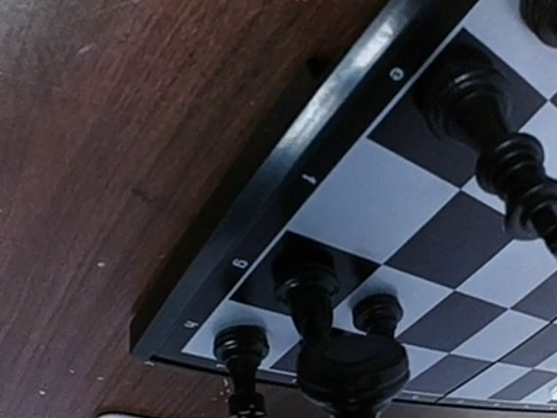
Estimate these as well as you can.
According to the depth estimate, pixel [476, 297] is 153 millimetres from the camera.
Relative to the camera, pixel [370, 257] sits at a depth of 132 millimetres.
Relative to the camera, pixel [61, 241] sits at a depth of 140 millimetres.
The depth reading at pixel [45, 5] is 92 millimetres.
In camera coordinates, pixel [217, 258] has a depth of 127 millimetres.
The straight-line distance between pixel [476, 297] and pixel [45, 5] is 150 millimetres.
